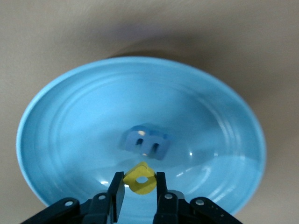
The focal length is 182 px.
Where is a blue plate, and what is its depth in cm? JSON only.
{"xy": [61, 121], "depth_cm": 13.7}
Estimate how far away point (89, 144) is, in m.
0.151
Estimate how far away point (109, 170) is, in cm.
16.5
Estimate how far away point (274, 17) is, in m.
0.115
